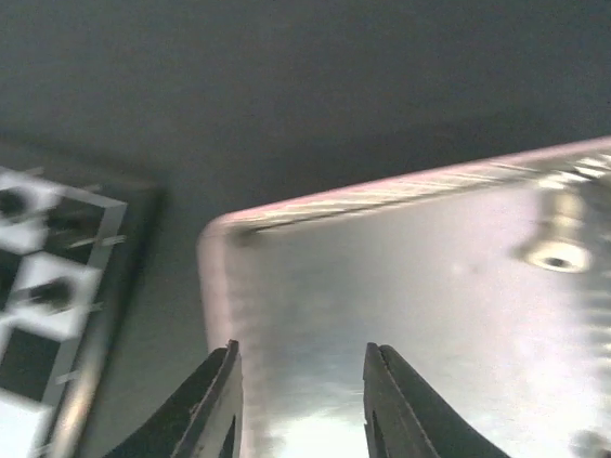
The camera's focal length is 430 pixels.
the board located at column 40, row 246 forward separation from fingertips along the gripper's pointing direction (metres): 0.097
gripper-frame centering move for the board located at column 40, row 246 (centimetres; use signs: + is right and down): (-12.0, 2.3)
